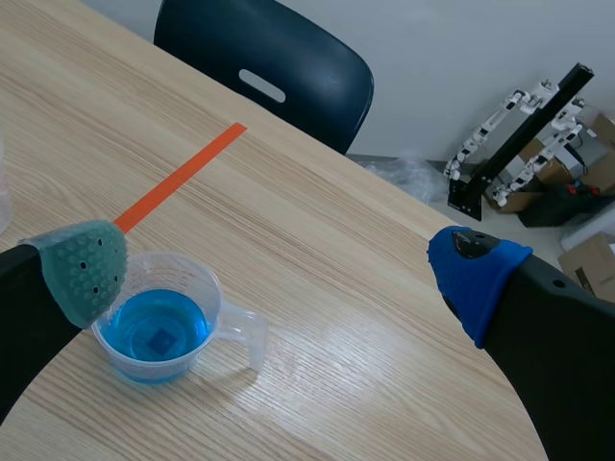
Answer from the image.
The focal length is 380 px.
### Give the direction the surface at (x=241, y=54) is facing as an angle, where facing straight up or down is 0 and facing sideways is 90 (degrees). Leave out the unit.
78

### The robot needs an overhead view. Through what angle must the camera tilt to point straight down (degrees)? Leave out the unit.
42

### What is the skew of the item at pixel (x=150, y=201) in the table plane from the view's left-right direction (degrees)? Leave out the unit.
64

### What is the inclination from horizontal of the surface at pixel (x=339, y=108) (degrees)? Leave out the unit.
66

